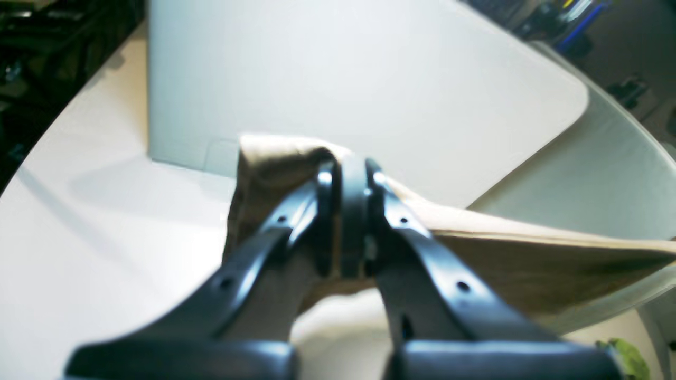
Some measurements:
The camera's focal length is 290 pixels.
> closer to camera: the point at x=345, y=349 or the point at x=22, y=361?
point at x=22, y=361
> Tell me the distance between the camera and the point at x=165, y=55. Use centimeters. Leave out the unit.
42.2
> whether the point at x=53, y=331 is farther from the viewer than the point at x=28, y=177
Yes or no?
No
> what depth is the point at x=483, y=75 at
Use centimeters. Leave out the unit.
48.2
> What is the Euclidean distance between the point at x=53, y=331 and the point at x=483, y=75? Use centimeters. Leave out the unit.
71.0
